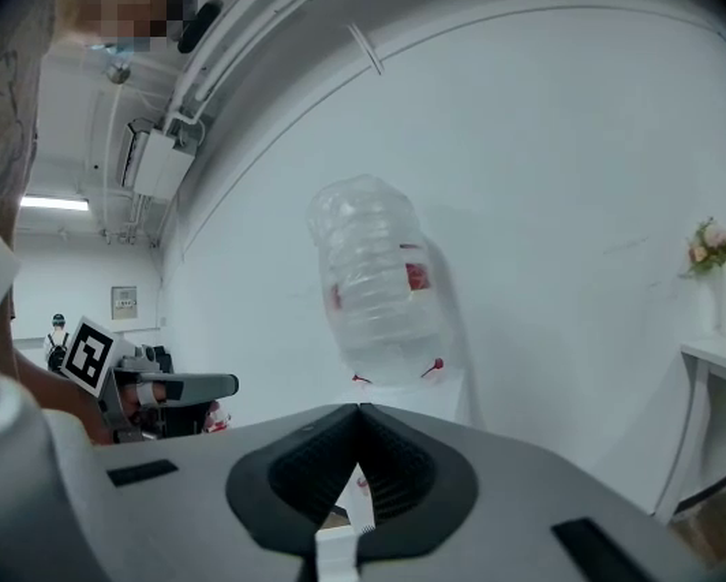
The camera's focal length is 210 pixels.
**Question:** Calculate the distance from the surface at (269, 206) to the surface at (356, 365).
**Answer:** 1.015 meters or so.

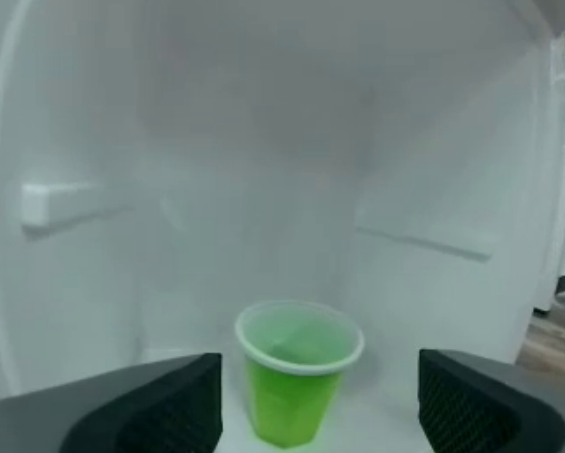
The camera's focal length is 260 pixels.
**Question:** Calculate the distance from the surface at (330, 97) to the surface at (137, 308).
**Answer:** 0.244 meters or so.

